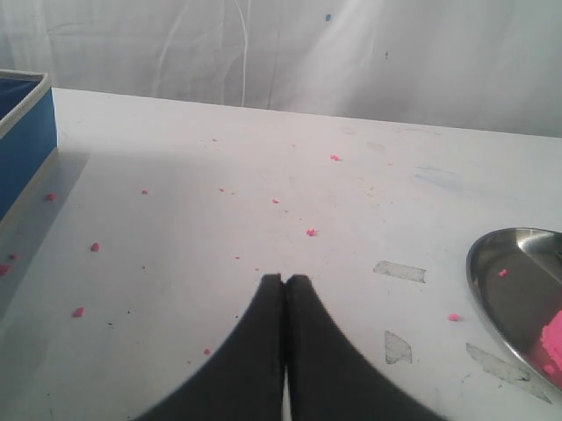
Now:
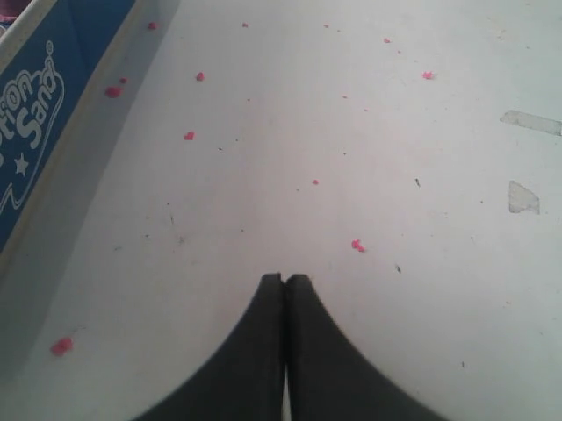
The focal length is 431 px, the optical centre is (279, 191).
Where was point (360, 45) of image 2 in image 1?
[251, 206]
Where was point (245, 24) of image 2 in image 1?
[144, 192]
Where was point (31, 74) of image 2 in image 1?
out of view
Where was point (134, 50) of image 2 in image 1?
[28, 223]
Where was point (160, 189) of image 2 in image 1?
[39, 378]
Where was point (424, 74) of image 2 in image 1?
[308, 232]
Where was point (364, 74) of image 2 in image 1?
[255, 234]
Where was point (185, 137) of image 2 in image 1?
[73, 314]
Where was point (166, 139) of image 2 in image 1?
[52, 318]
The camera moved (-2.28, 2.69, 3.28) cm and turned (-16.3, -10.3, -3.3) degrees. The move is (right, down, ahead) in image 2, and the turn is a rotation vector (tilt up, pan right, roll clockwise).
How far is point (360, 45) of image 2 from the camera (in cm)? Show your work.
In image 1: (251, 206)
Lens distortion: small
Corrected for the turn = (251, 206) rotated by (16.3, 10.3, 3.3) degrees = (332, 81)
Shift in y = 81 − 45 = 36 px
Pixels from centre = 81 − 191 = -110 px
Depth = (focal length × move down − pixels from centre × move ahead) / shift = (431 × 2.69 − (-110) × 3.28) / 36 = (1159.39 − (-360.8)) / 36 = 1520.19 / 36 = 42.2 cm
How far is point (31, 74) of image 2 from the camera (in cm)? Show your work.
In image 1: out of view, so can't triangulate
Depth ≈ 25.8 cm
